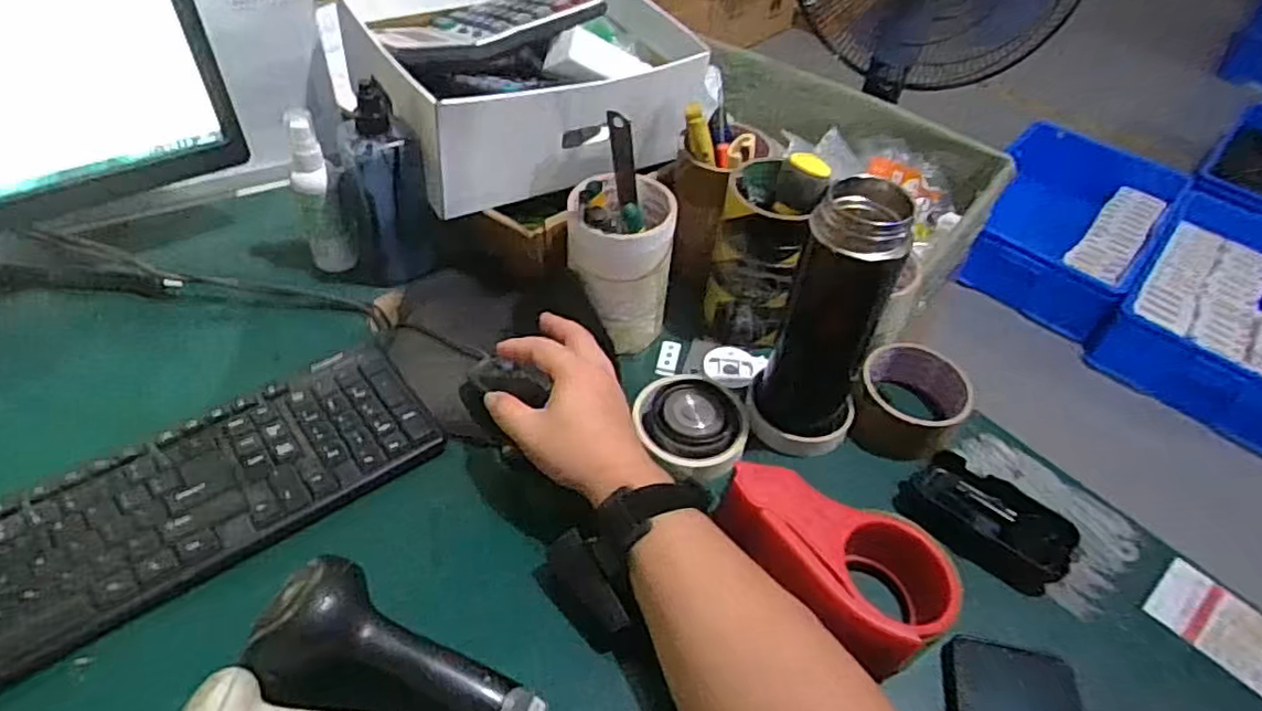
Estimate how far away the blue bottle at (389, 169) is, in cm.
61.7
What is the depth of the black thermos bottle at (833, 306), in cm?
50.0
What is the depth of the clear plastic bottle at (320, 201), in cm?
62.4
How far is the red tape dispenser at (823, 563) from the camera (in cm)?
46.6
